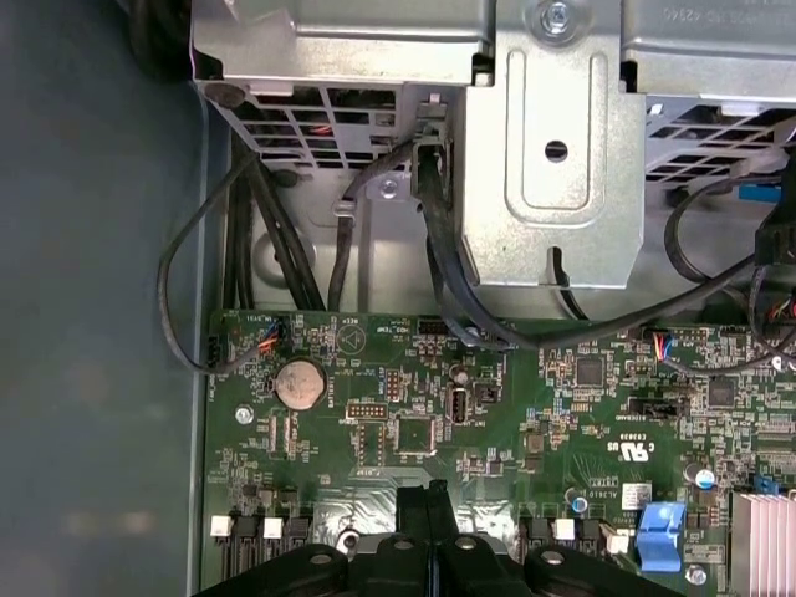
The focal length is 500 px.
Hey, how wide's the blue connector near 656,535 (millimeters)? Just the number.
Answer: 17
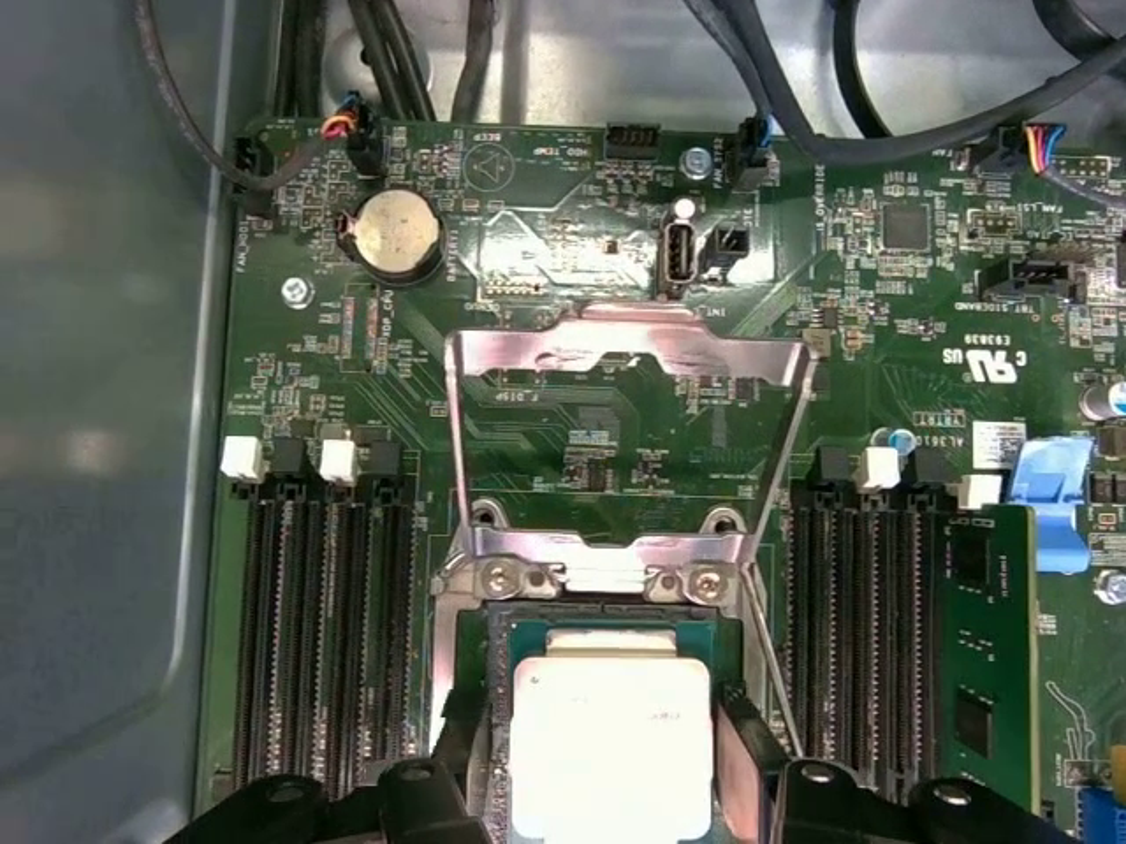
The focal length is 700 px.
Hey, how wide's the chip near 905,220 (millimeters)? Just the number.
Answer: 12
